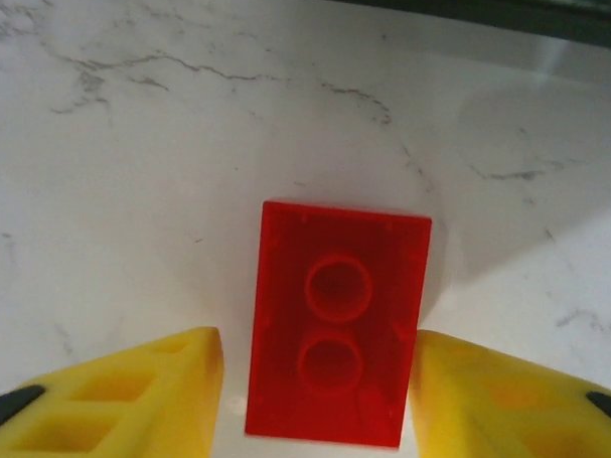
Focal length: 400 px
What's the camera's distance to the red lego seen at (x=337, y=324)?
Roughly 8.2 cm
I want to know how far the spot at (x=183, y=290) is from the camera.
Roughly 10.0 cm
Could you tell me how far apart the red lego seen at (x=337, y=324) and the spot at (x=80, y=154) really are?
Roughly 7.4 cm
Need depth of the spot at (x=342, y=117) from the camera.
Roughly 9.3 cm
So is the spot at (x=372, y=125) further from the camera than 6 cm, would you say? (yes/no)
Yes
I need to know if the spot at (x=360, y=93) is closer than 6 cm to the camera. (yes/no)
No
